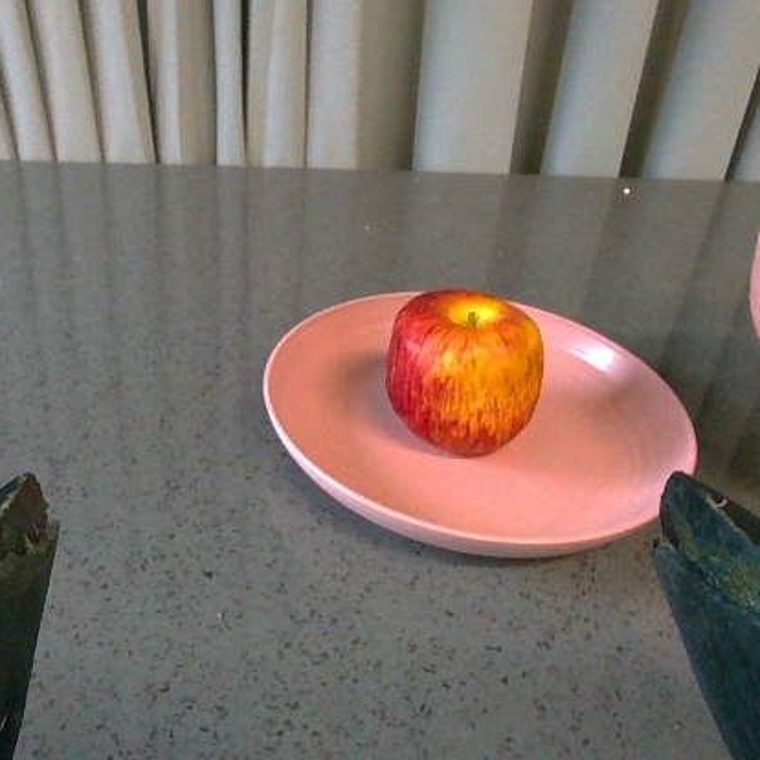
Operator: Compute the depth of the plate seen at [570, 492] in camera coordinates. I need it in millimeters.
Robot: about 318 mm
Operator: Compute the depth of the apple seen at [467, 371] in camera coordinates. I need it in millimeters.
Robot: about 304 mm
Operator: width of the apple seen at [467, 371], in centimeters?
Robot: about 6.6 cm
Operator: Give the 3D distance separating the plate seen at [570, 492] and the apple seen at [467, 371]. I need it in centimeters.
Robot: about 7.4 cm
